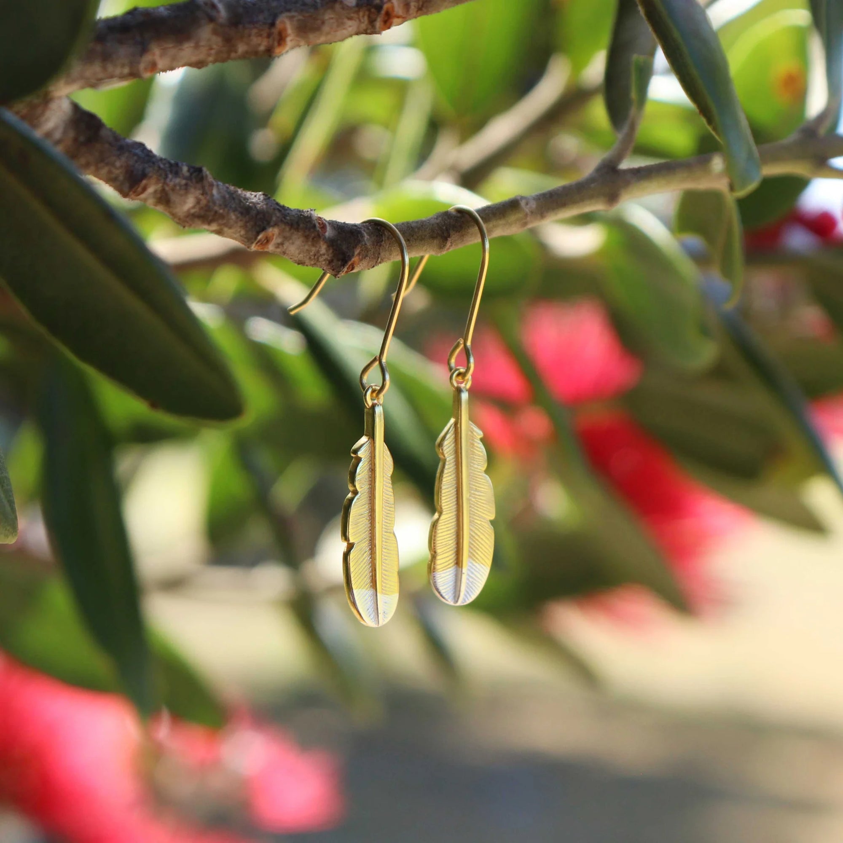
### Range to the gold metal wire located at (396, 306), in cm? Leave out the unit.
15.0

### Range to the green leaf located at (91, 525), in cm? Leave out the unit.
20.0

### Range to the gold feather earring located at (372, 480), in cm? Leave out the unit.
14.4

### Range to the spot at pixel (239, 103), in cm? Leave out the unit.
28.9

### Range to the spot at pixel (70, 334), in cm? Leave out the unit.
14.4

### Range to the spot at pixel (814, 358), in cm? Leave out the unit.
27.7

